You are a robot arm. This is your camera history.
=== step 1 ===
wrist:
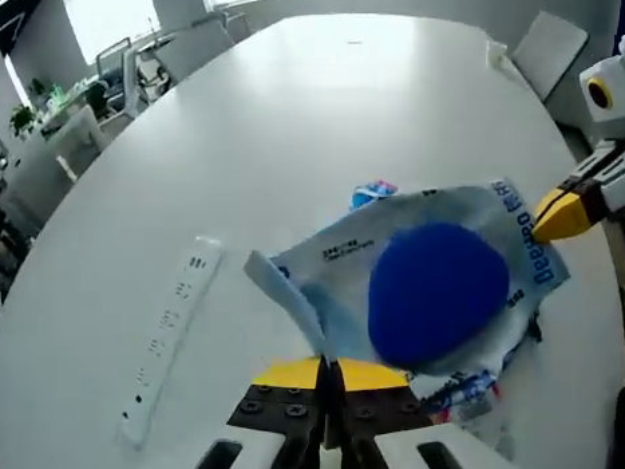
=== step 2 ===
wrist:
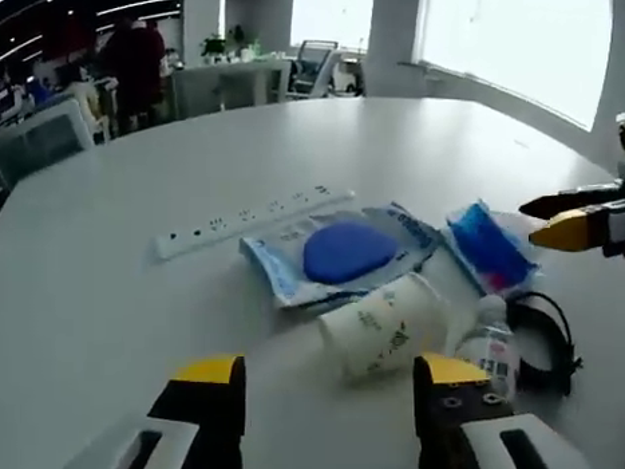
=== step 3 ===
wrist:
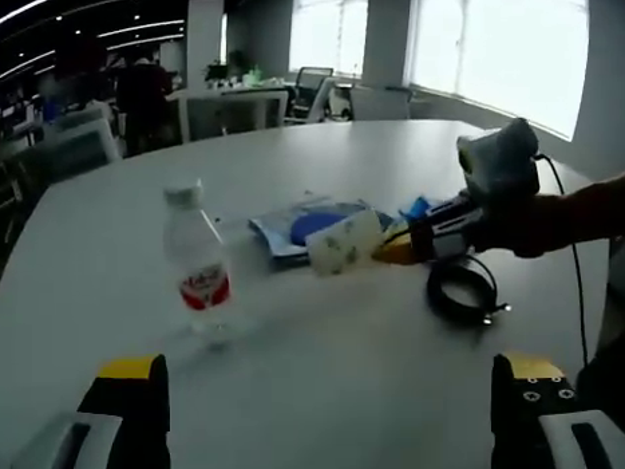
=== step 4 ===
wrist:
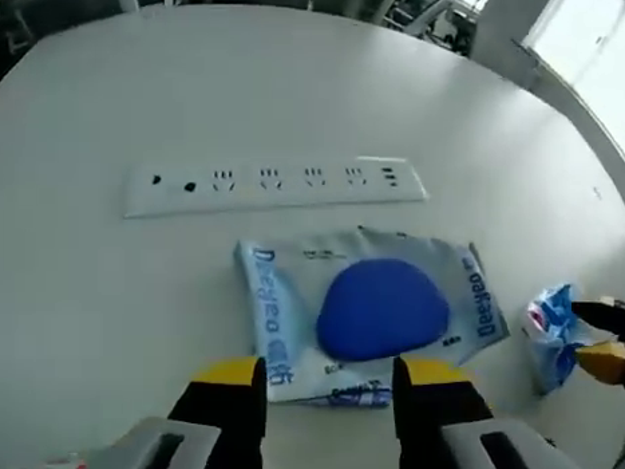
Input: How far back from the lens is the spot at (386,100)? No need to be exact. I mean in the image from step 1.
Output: Approx. 521 millimetres.
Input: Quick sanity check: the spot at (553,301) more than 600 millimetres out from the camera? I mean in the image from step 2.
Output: No.
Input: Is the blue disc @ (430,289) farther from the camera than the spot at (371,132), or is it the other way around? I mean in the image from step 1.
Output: The spot at (371,132).
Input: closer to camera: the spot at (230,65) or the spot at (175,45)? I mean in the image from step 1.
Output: The spot at (230,65).
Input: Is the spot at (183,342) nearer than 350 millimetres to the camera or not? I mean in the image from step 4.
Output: Yes.
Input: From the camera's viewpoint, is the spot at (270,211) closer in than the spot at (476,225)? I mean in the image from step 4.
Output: Yes.
